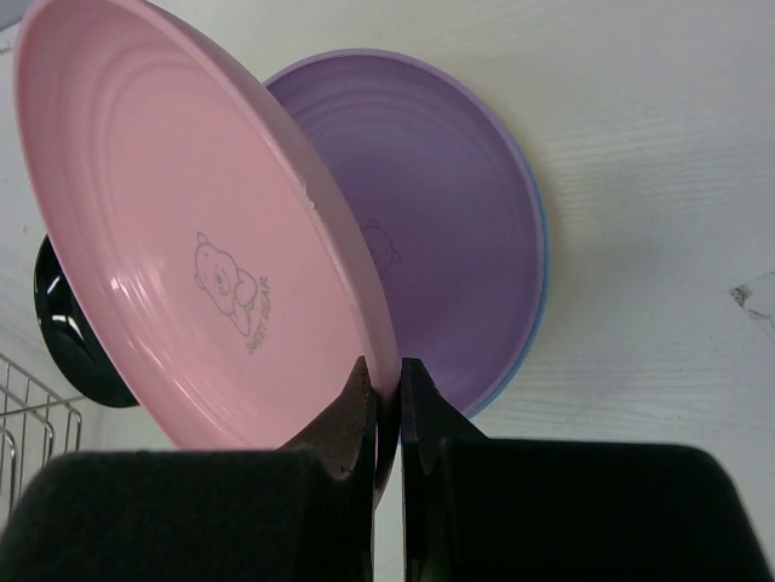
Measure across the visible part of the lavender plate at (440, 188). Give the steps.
Physical size ~ 17.2 cm
Opposite edges: (359, 50), (518, 367)
Apparent size = sqrt((518 - 359)**2 + (367 - 50)**2) = 355 px
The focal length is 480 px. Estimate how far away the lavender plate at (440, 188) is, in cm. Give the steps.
Distance = focal length * physical size / apparent size = 480 * 17.2 / 355 = 23.3 cm
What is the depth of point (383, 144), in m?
0.250
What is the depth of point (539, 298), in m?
0.228
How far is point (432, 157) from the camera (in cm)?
24.2
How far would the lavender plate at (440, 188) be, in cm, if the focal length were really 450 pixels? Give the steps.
Distance = focal length * physical size / apparent size = 450 * 17.2 / 355 = 21.8 cm
